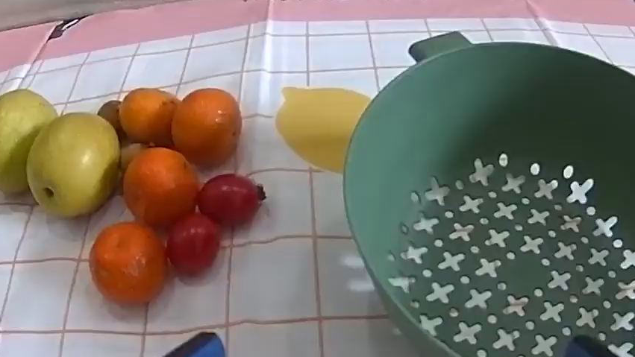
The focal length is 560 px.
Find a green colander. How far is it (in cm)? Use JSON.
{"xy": [529, 196], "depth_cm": 34.4}
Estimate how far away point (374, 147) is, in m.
0.272
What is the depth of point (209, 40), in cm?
43.4
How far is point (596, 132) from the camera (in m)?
0.322
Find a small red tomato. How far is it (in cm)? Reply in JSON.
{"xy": [230, 200], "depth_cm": 30.5}
